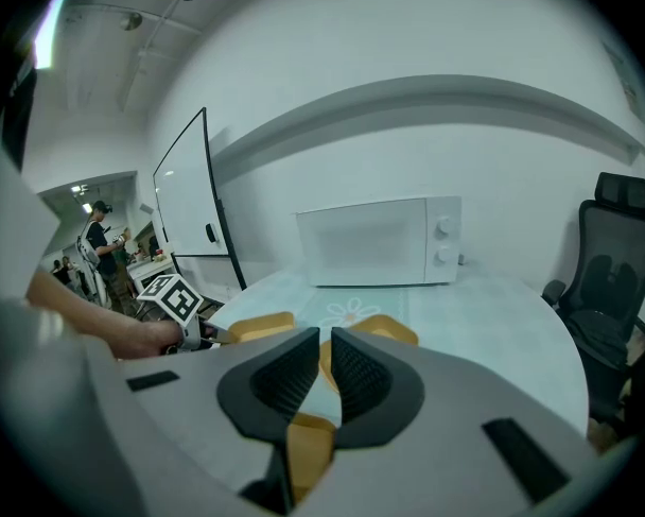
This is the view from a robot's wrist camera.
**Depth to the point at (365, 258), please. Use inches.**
About 17.5 in.

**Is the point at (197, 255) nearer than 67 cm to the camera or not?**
Nope.

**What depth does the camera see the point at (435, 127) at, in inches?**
About 19.0 in.

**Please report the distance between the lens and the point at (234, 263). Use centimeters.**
About 86.0 cm.

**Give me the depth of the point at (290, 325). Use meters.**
About 0.379 m.

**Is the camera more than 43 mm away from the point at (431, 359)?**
Yep.

